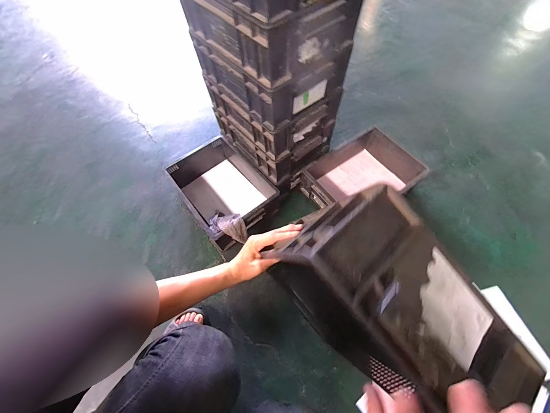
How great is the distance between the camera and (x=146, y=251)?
766 mm

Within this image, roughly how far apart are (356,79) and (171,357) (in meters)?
1.35

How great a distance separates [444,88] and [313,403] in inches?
57.32

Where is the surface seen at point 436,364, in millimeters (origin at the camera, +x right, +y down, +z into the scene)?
(125, 121, 180)

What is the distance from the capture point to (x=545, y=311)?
2.201 feet

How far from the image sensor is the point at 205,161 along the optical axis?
88.1cm

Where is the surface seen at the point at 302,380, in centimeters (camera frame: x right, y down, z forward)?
(7.2, 44.7, 60.0)

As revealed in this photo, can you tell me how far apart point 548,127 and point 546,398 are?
111.6 centimetres

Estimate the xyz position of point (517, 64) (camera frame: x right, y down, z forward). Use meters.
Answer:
(1.315, -0.773, 1.270)

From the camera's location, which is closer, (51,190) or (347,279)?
(347,279)

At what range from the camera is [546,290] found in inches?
26.79

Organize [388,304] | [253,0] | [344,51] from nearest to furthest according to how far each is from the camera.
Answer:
[388,304]
[253,0]
[344,51]

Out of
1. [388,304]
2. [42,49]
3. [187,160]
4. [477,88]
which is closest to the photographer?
[388,304]

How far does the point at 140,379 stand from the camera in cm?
27.8

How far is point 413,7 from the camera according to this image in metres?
1.62

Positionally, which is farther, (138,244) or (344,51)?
(138,244)

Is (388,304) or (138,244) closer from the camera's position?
(388,304)

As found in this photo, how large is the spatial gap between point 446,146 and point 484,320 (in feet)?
3.08

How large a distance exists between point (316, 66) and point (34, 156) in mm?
1248

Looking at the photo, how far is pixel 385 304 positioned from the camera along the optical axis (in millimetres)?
184

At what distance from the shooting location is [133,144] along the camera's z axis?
1008 mm

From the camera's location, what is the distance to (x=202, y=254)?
75.9 cm

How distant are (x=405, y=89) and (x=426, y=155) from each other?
18.05 inches
